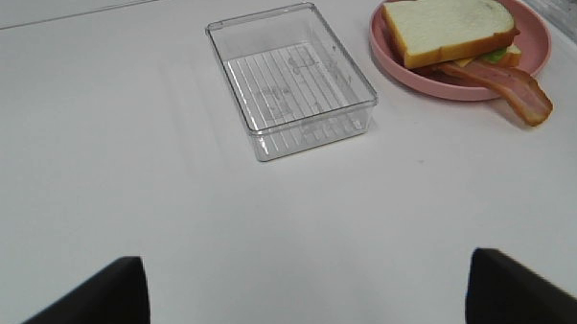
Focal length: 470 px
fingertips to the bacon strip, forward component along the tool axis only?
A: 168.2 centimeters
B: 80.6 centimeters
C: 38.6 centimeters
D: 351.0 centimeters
C
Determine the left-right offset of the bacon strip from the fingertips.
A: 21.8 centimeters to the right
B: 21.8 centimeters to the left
A
